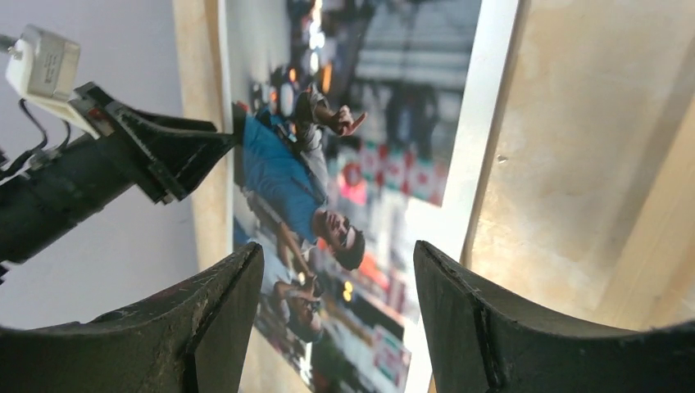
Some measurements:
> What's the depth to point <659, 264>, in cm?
13.1 centimeters
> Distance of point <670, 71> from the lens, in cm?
12.0 centimeters
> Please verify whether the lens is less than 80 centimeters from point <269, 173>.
Yes
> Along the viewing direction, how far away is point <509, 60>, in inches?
6.2 inches
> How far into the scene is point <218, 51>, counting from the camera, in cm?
37.6 centimeters
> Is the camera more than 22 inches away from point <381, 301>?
No
